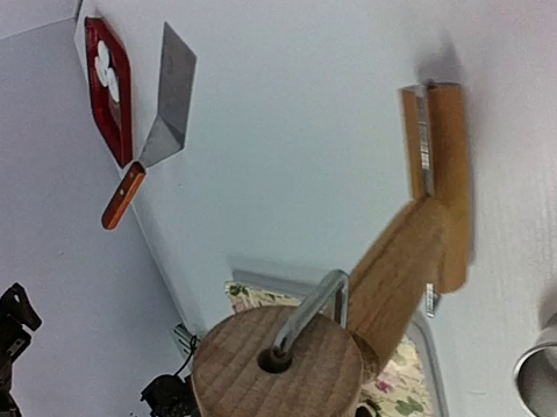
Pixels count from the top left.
The estimated depth of the surface at column 334, row 258 from the camera is 308 mm.
In this image, the depth of the surface at column 414, row 397 is roughly 290 mm.
Measured from the camera, the surface at column 1, row 330 is 421 mm away.
